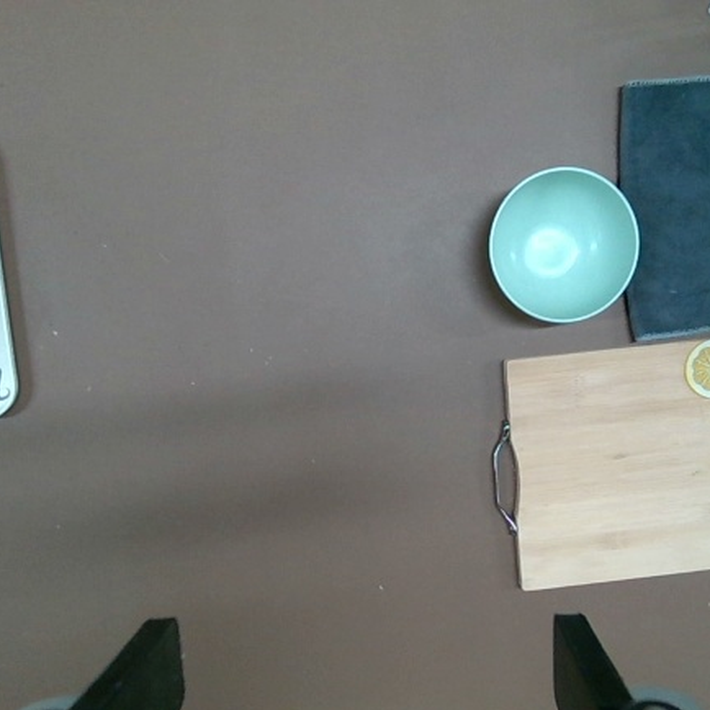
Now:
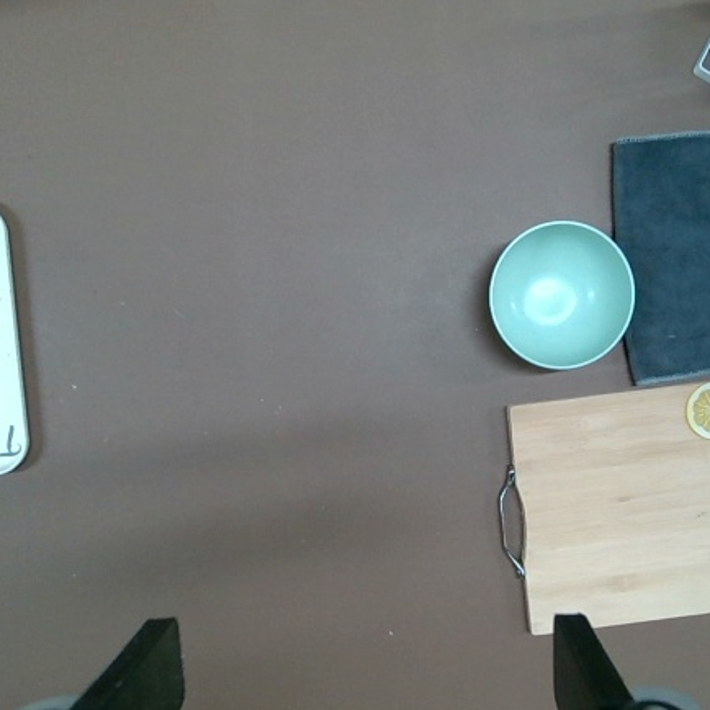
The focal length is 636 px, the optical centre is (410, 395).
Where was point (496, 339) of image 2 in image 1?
[495, 290]
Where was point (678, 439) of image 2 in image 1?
[676, 397]
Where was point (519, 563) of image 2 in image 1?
[512, 519]
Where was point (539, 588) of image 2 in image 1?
[530, 544]
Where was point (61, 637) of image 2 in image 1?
[50, 584]
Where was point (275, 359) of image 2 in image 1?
[267, 306]
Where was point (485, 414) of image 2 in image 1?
[481, 367]
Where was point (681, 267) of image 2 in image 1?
[686, 220]
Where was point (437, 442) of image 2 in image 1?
[432, 395]
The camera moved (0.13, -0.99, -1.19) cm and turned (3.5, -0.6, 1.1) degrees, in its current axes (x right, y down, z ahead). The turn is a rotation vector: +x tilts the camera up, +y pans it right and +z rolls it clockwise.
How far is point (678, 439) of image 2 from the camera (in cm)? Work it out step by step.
Same point in image 1: (676, 397)
Lens distortion: small
Corrected for the turn = (676, 397) rotated by (-3.5, 0.6, -1.1) degrees = (685, 431)
Disparity in y = 431 - 439 = -8 px, too small to triangulate
Depth ~ 62.5 cm
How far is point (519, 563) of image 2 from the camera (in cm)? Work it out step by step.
Same point in image 1: (512, 519)
Lens distortion: small
Corrected for the turn = (512, 519) rotated by (-3.5, 0.6, -1.1) degrees = (523, 558)
Disparity in y = 558 - 563 = -5 px, too small to triangulate
Depth ~ 63.5 cm
